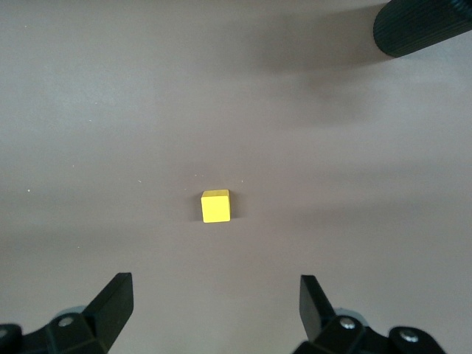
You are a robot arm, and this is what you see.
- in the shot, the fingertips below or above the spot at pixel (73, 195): below
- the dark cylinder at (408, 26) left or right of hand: right
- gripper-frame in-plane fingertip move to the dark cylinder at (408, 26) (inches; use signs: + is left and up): (-10.1, +9.7)
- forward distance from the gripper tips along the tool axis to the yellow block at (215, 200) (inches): 13.8
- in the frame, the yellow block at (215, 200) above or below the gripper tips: above
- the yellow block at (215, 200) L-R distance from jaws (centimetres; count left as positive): +2.6
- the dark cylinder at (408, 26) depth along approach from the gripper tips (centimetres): 26.6
